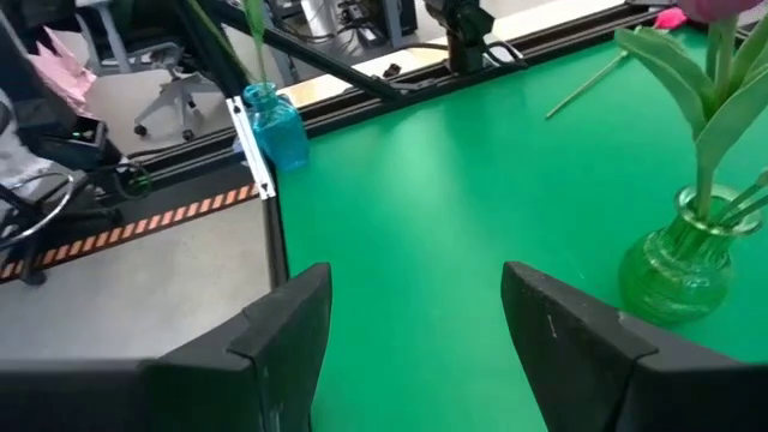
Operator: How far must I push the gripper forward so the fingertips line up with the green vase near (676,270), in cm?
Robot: 17
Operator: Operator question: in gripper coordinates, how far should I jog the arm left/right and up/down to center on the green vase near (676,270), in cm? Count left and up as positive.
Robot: [-22, -9]
